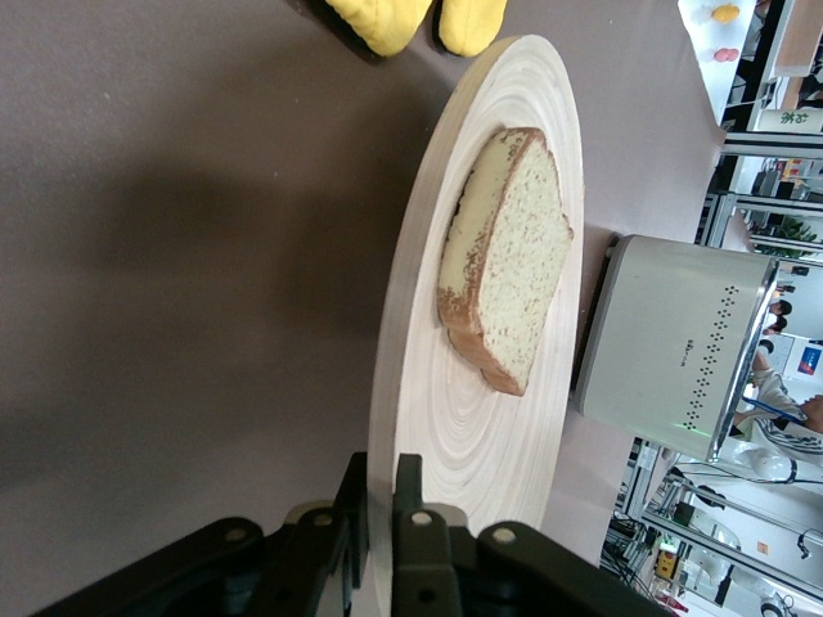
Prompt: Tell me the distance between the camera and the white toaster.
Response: Looks like 55.8 cm.

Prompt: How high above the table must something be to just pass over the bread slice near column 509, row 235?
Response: It reaches 9.5 cm.

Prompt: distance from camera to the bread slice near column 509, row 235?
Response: It's 19.1 cm away.

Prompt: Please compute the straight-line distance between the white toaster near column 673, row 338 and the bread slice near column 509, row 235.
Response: Approximately 45.0 cm.

